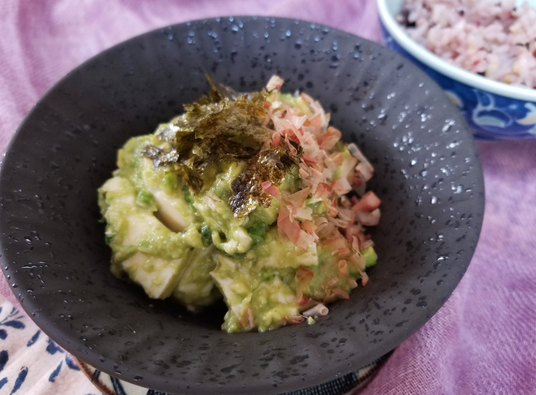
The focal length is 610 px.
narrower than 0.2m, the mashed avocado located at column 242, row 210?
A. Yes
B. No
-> A.
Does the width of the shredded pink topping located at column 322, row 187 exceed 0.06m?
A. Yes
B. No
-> B.
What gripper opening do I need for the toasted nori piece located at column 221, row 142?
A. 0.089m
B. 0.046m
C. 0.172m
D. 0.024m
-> B.
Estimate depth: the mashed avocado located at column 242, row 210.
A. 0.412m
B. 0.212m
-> B.
